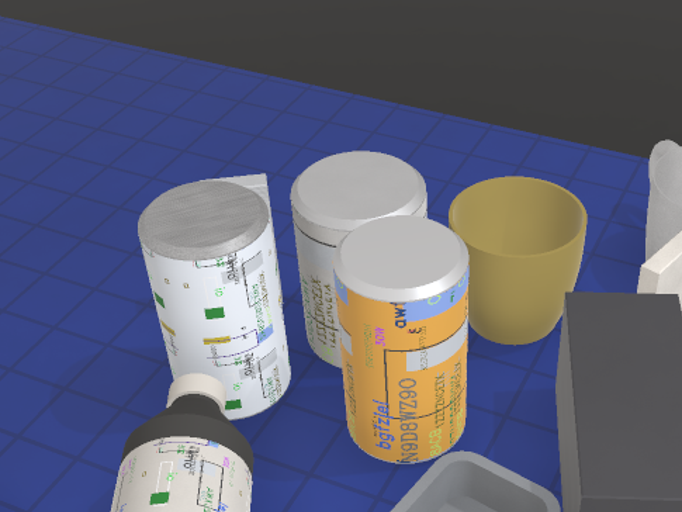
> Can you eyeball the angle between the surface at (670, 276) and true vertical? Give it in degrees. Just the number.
1
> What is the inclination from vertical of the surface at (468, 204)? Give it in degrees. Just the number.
1
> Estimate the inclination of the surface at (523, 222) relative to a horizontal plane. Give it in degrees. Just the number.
84
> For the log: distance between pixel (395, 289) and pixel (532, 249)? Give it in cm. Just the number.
20
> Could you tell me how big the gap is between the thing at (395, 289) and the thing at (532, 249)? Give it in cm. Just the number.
4
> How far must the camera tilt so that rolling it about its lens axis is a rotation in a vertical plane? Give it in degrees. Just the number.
38
